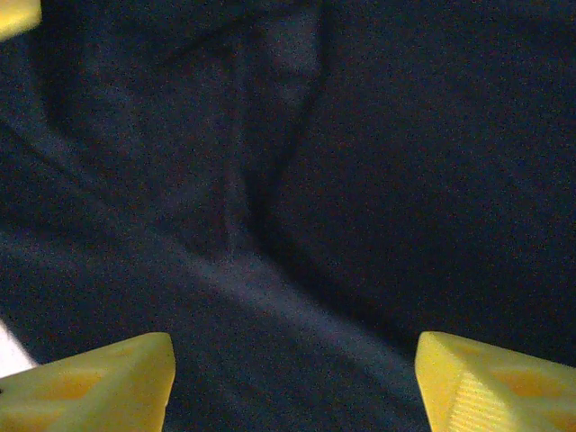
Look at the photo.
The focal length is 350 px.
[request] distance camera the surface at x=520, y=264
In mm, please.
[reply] 175mm.
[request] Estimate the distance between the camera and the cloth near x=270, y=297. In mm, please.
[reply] 182mm.
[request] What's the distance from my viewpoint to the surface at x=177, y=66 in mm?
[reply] 214mm.
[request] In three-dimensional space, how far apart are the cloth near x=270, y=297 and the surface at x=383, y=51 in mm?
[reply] 154mm.
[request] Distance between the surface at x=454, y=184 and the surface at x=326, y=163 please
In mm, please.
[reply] 69mm.
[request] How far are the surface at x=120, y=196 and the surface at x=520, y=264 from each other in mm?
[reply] 218mm.
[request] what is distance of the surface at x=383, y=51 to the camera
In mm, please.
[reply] 204mm.
